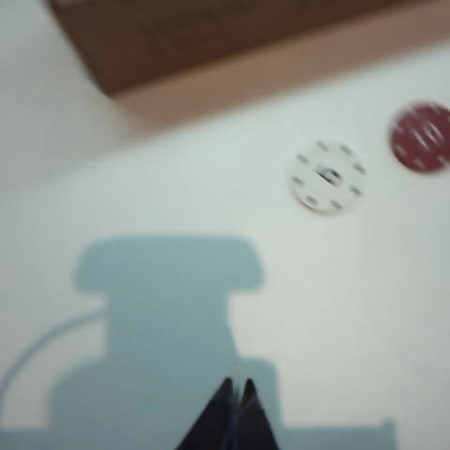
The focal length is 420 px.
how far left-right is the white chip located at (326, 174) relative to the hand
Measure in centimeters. Should be 3.3 cm to the right.
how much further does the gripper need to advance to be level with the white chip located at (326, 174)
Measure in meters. 0.140 m along the approach axis.
